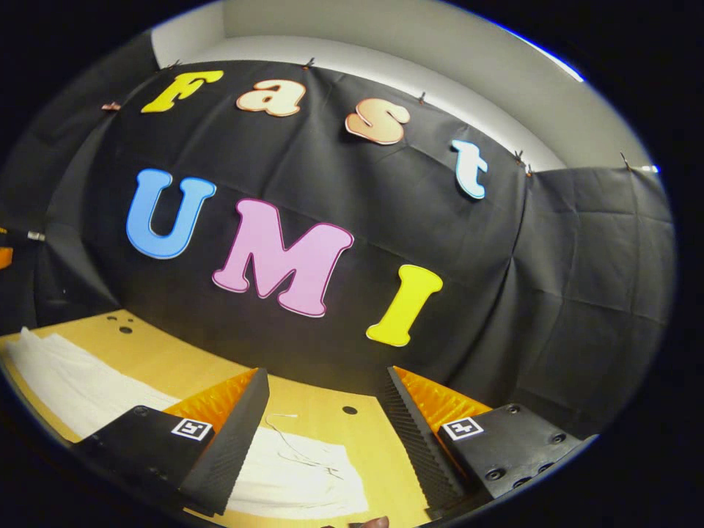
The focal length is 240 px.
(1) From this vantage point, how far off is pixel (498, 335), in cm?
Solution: Roughly 79.1 cm
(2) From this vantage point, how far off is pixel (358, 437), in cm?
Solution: Roughly 52.2 cm
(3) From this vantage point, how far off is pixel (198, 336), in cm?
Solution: Roughly 66.3 cm
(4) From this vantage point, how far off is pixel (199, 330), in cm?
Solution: Roughly 66.1 cm
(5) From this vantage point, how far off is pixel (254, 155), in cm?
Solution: Roughly 61.5 cm
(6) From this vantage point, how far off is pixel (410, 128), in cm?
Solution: Roughly 69.0 cm
